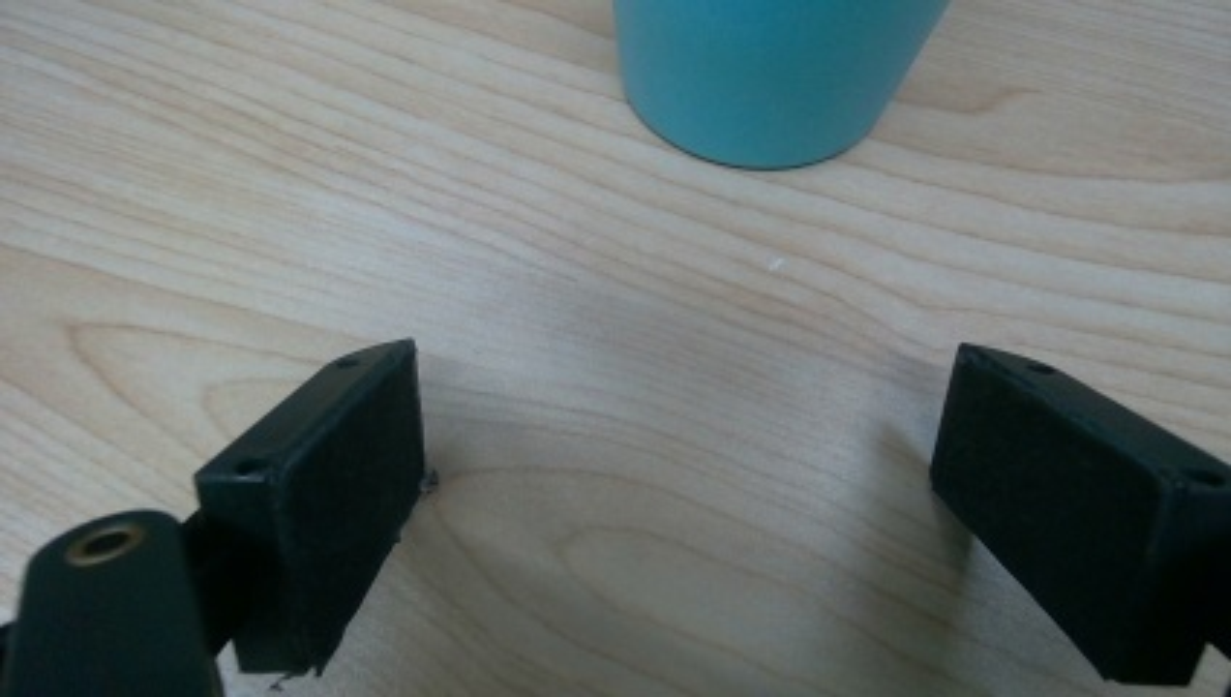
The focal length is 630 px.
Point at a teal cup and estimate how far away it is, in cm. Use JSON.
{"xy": [762, 79], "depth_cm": 10.8}
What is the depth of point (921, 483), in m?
0.10
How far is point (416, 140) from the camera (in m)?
0.13
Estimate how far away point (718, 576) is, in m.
0.09
